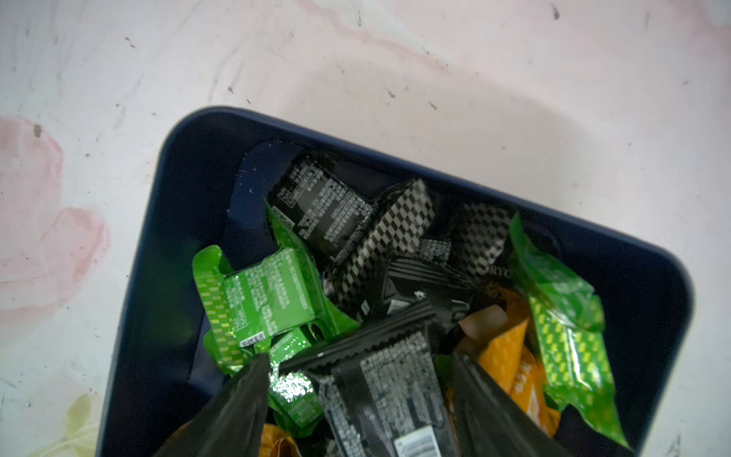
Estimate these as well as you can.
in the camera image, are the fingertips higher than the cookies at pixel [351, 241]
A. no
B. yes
A.

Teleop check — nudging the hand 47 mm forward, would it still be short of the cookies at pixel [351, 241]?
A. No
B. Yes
A.

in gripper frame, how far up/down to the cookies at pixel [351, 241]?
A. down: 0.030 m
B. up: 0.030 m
B.

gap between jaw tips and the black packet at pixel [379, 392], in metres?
0.011 m

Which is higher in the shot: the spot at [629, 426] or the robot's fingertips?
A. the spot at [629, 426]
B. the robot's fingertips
B.

